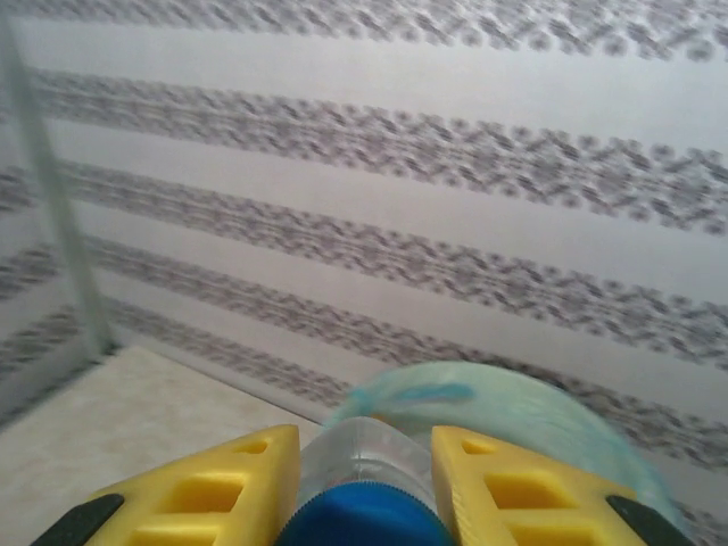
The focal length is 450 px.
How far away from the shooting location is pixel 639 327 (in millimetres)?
456

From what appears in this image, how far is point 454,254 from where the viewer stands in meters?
0.510

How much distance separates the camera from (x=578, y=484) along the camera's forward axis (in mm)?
66

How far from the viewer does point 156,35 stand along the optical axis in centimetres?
54.4

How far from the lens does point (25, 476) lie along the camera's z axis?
646 millimetres

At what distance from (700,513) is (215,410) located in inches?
27.38

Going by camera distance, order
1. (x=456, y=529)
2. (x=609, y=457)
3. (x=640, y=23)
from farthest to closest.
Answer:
1. (x=609, y=457)
2. (x=640, y=23)
3. (x=456, y=529)

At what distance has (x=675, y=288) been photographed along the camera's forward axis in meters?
0.425

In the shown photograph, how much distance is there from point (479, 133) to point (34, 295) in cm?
78.8

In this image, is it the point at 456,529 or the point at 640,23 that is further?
the point at 640,23

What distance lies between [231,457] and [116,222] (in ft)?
2.582

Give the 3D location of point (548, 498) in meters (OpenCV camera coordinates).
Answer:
(0.028, 0.034, 0.068)

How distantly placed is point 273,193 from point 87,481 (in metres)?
0.497

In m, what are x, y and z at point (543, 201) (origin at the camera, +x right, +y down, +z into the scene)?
(0.177, -0.075, 0.442)

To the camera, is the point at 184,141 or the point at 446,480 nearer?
the point at 446,480

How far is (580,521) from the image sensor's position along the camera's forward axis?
0.189 ft

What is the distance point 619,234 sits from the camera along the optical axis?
1.396 feet
